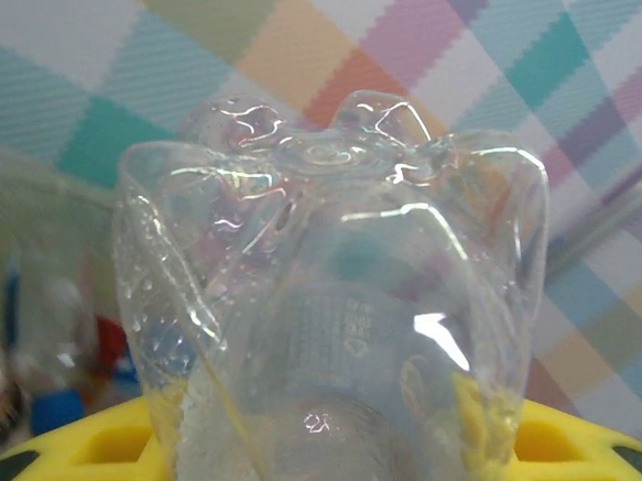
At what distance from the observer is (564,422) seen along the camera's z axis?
0.229ft

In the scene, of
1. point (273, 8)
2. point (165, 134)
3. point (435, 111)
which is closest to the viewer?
point (273, 8)

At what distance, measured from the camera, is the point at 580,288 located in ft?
2.556

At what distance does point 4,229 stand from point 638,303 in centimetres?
86.7

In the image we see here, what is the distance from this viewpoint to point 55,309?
0.342 meters

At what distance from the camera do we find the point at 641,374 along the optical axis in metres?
0.678

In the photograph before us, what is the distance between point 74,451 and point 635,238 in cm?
89.2

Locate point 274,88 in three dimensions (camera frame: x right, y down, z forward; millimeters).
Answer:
(-46, -151, 428)

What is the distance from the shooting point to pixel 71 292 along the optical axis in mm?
360

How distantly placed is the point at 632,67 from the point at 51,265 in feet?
2.371

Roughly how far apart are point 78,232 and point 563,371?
30.82 inches

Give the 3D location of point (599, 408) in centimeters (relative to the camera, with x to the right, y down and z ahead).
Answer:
(45.7, 27.6, 70.4)

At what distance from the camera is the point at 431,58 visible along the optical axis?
0.462 meters

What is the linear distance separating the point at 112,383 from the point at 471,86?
47.5 cm

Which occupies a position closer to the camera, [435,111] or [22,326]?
[22,326]

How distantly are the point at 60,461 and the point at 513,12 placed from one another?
540mm

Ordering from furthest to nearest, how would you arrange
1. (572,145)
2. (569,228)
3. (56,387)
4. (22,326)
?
1. (569,228)
2. (572,145)
3. (22,326)
4. (56,387)

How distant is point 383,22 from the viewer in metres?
0.419

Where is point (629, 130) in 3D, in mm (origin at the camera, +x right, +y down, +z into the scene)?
(469, -168, 653)

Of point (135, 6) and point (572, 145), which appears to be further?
point (572, 145)

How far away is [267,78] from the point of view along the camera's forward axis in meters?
0.419

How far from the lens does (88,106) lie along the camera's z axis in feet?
1.251
